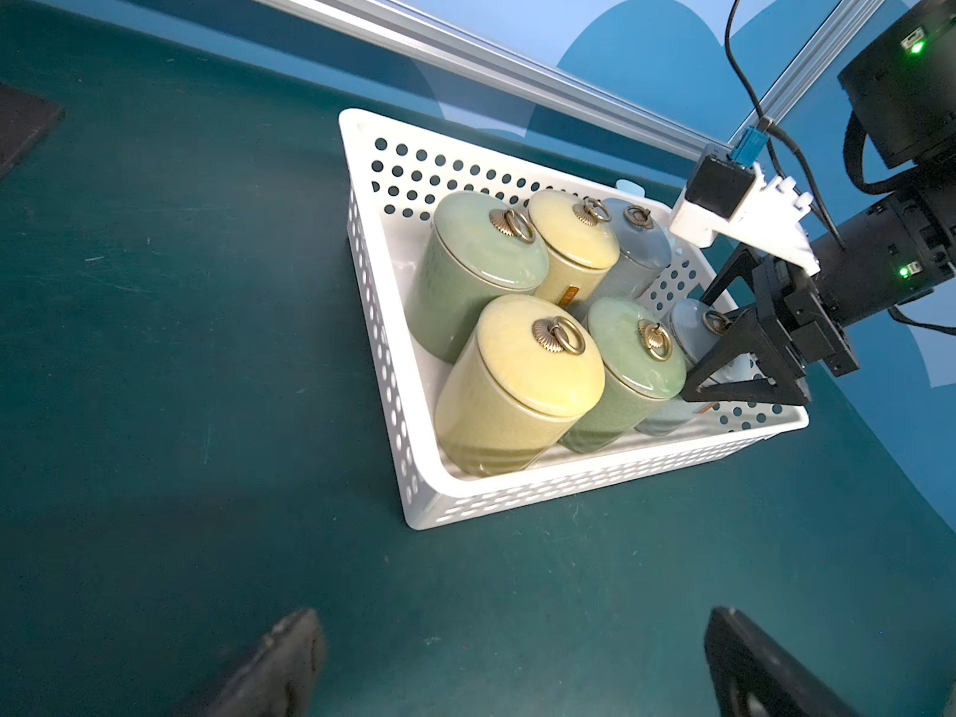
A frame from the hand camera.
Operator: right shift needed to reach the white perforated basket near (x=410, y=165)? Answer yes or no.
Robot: No.
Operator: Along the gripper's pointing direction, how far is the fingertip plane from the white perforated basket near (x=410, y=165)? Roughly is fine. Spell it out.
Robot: Twenty-seven centimetres.
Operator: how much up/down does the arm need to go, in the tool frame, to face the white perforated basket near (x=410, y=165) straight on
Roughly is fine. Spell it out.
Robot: Nine centimetres up.
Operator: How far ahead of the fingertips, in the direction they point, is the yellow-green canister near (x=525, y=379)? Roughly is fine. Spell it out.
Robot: Twelve centimetres.
